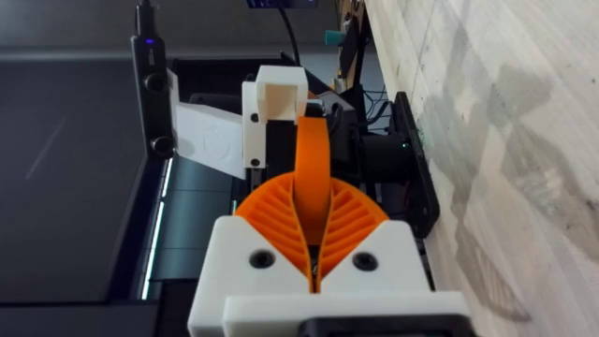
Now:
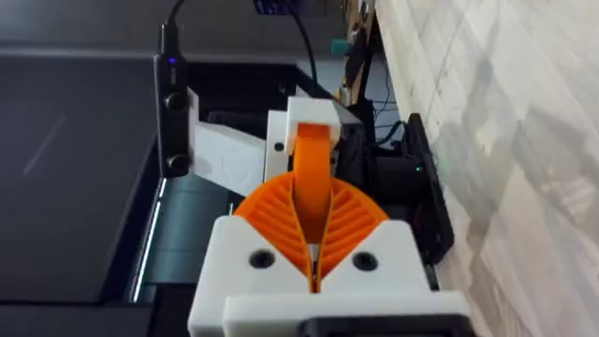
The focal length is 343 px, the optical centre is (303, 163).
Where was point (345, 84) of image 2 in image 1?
[340, 75]
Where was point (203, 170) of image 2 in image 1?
[187, 151]
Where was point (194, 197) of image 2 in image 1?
[196, 196]
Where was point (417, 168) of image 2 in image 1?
[404, 145]
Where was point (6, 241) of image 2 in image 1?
[11, 245]
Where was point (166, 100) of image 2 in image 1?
[145, 81]
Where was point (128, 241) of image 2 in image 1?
[132, 240]
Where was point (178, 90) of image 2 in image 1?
[156, 70]
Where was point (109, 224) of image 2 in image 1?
[112, 224]
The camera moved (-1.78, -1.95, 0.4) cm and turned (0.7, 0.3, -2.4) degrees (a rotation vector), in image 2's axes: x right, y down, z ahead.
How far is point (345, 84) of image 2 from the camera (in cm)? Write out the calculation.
Same point in image 1: (340, 75)
Lens distortion: small
Without the rotation = (340, 75) rotated by (-0.7, -0.3, 2.4) degrees = (342, 81)
Shift in x = 342 - 345 = -3 px, too small to triangulate
Estimated depth ≈ 190.6 cm
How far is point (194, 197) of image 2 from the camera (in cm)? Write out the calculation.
Same point in image 1: (196, 196)
Lens distortion: small
Without the rotation = (196, 196) rotated by (-0.7, -0.3, 2.4) degrees = (193, 196)
Shift in x = 193 - 194 = -1 px, too small to triangulate
Estimated depth ≈ 317.3 cm
